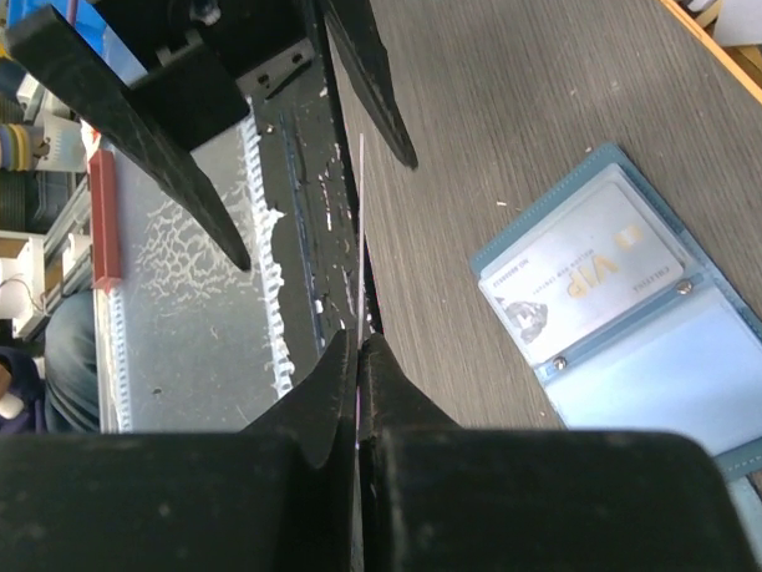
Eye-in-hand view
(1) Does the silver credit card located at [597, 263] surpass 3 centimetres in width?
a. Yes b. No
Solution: a.
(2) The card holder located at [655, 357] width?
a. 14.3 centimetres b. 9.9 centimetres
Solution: b.
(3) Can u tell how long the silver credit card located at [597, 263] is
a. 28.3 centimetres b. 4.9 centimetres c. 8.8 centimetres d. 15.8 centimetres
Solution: c.
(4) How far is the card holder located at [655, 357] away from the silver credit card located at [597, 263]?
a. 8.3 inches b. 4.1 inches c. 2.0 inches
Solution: c.
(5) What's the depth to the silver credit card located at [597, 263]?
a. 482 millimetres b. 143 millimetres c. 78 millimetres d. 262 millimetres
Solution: d.
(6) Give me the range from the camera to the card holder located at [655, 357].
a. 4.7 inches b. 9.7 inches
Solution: b.
